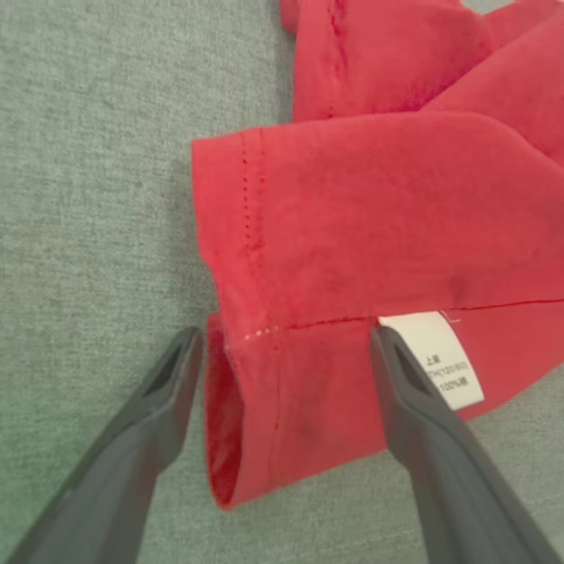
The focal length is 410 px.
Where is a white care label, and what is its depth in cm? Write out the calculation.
Pixel: (445, 361)
Endpoints: (406, 314), (480, 401)
Apparent span = sqrt((480 - 406)^2 + (401 - 314)^2) = 114 px
Physical span: about 3.6 cm
Depth = focal length * physical span / apparent span = 410 * 3.6 / 114 = 12.9 cm
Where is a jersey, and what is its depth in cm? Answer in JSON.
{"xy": [418, 207], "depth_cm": 12.7}
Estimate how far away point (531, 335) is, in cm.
16.4
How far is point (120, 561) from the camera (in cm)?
6.6
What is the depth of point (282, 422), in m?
0.116
